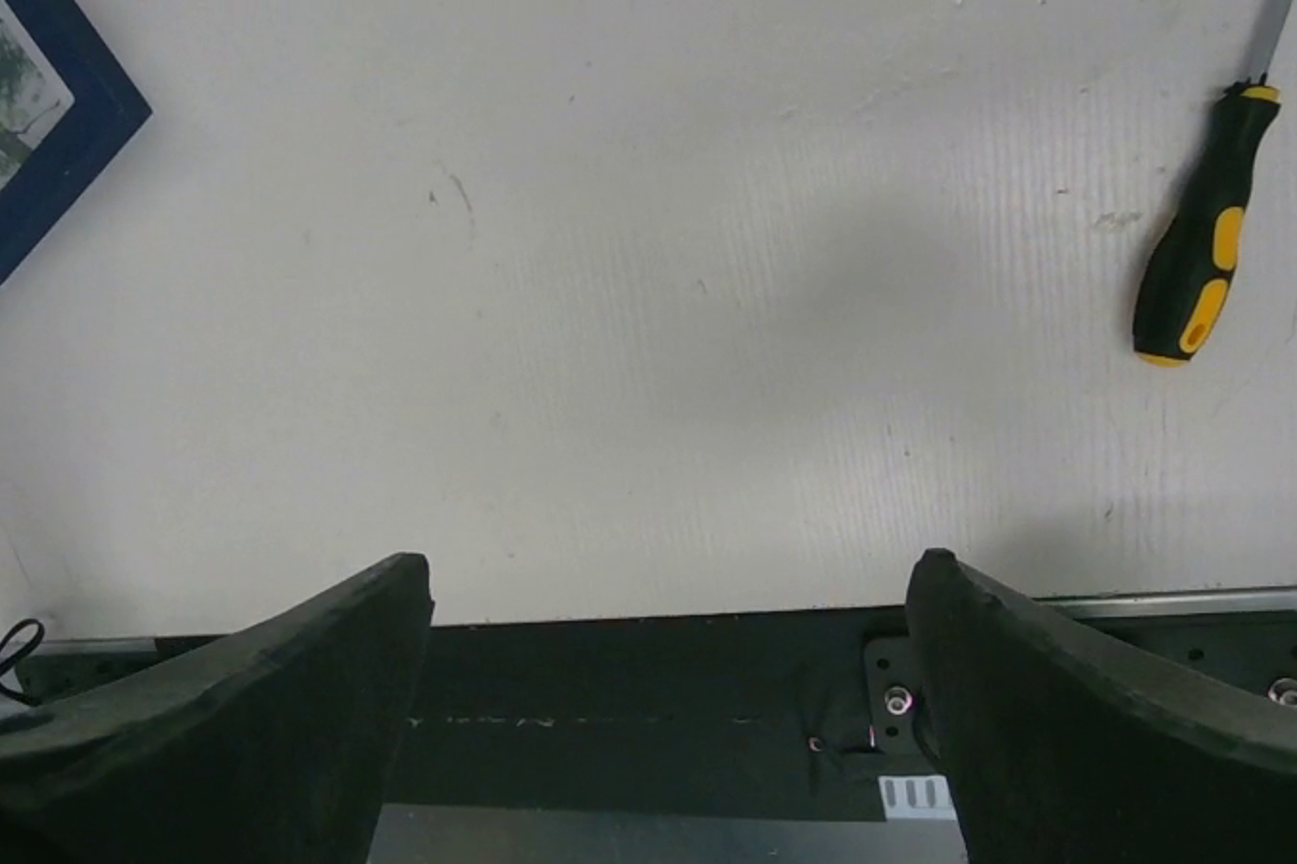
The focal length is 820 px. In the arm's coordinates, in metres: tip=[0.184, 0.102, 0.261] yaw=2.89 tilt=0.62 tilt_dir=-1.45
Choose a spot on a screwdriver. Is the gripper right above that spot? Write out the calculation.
Screwdriver: pixel (1204, 238)
Going straight down, the gripper lands at: (804, 332)
Gap right in the picture ≈ 0.149 m
Gap up in the picture ≈ 0.044 m
Picture right, in the arm's axes = (cos(yaw), sin(yaw)) = (cos(2.89), sin(2.89)) = (-0.969, 0.249)
Picture up, in the arm's axes = (-sin(yaw), cos(yaw)) = (-0.249, -0.969)
Move = gap right · picture right + gap up · picture up = 0.149 · (-0.969, 0.249) + 0.044 · (-0.249, -0.969) = (-0.155, -0.006) m
New position = tip + move = (0.184, 0.102) + (-0.155, -0.006) = (0.029, 0.096) m
Length of the move = √((-0.155)² + (-0.006)²) = 0.155 m
Lined up (within 0.02 m)? 0.155 ≥ 0.02, so no
